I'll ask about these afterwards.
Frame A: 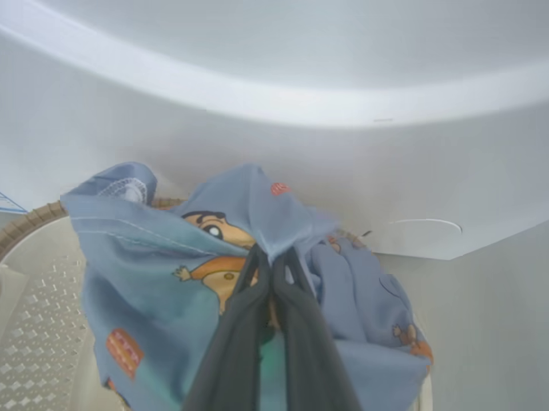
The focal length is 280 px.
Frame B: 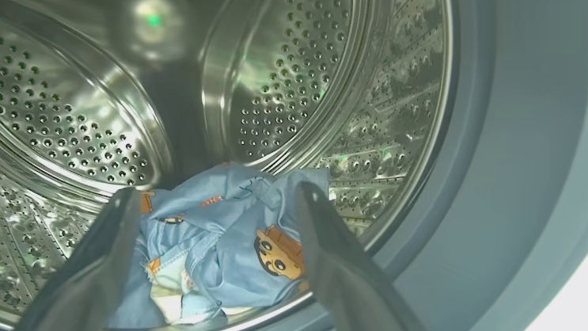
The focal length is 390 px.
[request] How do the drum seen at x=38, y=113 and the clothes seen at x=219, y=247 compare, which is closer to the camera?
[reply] The clothes
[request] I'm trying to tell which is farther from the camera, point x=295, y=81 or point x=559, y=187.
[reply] Point x=295, y=81
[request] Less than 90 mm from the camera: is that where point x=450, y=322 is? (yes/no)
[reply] No
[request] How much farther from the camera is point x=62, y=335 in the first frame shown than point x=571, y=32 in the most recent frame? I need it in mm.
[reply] 140 mm
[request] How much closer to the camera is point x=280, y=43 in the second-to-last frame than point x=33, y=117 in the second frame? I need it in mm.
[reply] 271 mm
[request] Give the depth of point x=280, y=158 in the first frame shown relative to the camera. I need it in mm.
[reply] ~189 mm
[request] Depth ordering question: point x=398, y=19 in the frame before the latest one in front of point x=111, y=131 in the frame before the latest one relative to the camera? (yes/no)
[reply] Yes
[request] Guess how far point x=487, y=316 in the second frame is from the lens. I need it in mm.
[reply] ~161 mm
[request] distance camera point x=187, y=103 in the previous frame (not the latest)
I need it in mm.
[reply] ~154 mm
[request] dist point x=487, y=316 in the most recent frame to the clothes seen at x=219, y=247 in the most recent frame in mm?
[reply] ~170 mm
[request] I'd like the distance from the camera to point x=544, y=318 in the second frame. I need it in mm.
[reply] ~174 mm
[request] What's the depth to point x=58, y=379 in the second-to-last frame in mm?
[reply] ~238 mm
